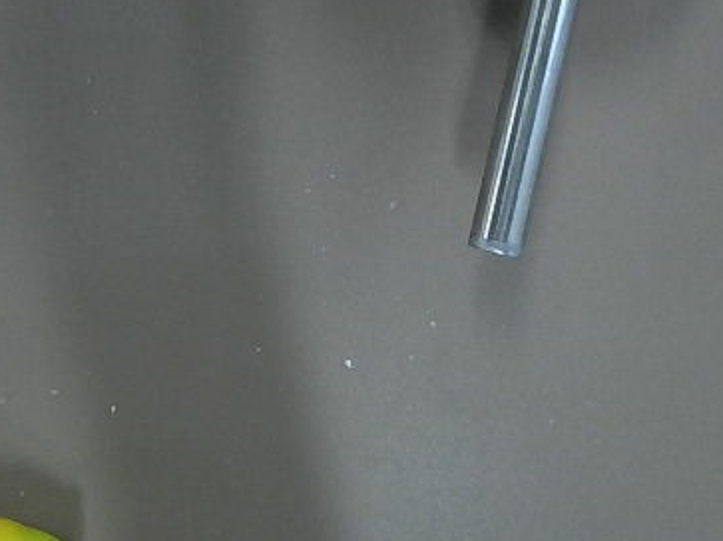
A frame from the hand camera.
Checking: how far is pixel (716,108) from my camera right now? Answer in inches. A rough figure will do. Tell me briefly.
Estimated at 14 inches.
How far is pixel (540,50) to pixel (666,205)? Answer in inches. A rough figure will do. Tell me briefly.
roughly 4 inches
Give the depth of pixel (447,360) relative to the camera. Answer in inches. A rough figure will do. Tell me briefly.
Around 15 inches.
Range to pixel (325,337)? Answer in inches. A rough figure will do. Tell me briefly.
Approximately 15 inches.
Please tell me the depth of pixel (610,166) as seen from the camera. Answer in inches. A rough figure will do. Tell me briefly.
14 inches.
